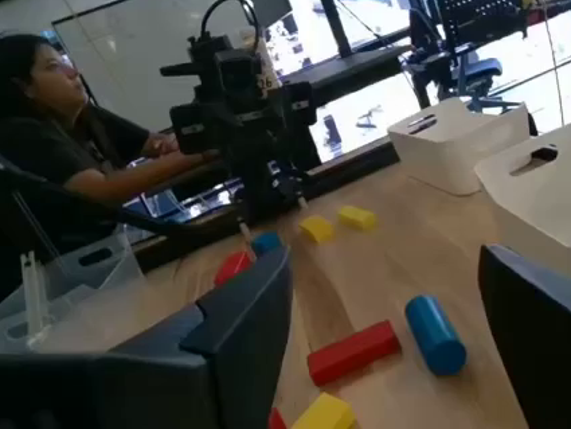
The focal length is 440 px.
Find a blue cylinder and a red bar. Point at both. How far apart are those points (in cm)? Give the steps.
Blue cylinder: pixel (441, 347), depth: about 31.0 cm
Red bar: pixel (372, 343), depth: about 35.4 cm
Gap across the image: about 4.8 cm
Depth gap = 35.4 - 31.0 = 4.4 cm
Total distance = sqrt(gap across the image^2 + depth gap^2) = sqrt(4.8^2 + 4.4^2) = 6.5 cm
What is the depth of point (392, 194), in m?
0.659
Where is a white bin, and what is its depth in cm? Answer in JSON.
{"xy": [441, 148], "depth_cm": 54.7}
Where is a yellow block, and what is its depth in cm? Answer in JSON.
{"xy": [355, 215], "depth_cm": 60.5}
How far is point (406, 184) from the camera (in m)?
0.674
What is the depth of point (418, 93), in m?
2.763
